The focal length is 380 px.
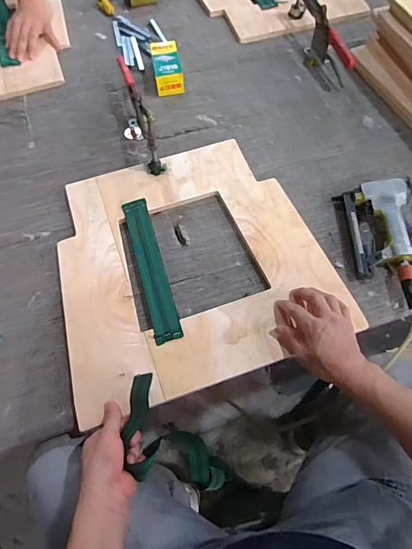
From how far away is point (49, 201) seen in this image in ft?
2.51

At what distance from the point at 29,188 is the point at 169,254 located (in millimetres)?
339

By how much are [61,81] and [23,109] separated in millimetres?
122

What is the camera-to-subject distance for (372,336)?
115.9 centimetres

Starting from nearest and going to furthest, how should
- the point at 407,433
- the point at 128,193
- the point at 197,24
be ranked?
the point at 407,433 < the point at 128,193 < the point at 197,24

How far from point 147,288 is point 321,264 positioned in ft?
1.04

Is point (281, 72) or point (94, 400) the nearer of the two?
point (94, 400)

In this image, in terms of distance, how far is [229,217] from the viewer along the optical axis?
73.6 cm

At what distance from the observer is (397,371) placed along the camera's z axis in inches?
23.87

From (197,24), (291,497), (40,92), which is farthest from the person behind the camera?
(197,24)

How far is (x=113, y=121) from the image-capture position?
864 millimetres

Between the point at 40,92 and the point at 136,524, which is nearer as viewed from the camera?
the point at 136,524

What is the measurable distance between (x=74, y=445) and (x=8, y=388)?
0.465ft

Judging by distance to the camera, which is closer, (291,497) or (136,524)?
(136,524)

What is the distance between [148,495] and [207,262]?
0.39 metres

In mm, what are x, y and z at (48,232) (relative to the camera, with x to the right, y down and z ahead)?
(-307, -82, 734)

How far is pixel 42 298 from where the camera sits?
0.67m

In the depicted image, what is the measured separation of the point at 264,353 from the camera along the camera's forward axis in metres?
0.61

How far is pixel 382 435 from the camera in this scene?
549mm

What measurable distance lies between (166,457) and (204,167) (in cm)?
75.7

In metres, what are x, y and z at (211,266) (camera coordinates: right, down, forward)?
(0.010, -0.015, 0.699)

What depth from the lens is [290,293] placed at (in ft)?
2.15

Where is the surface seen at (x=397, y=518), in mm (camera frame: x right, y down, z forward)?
(241, 308, 476)
